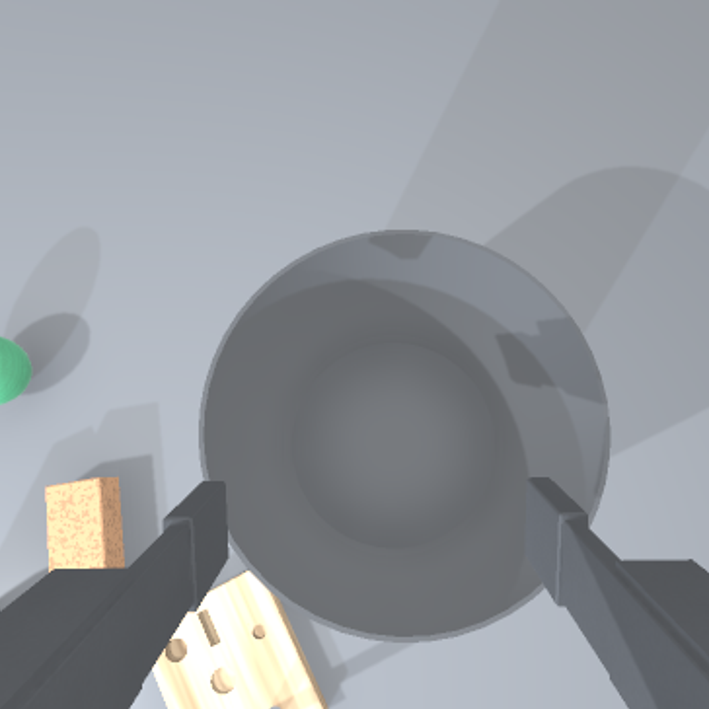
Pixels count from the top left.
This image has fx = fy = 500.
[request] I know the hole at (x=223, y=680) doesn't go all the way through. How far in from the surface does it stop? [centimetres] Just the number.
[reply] 0.4
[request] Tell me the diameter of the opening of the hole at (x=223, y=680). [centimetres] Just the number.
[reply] 1.3
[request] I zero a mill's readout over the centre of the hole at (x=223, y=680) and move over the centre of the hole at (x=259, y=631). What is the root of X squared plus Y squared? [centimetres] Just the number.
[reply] 2.9
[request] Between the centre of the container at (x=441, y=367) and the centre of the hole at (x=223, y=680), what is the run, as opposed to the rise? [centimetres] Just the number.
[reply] 15.1
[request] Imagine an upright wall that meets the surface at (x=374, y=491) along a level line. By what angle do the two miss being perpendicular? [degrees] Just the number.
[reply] 0
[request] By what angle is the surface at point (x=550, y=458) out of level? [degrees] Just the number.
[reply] 86
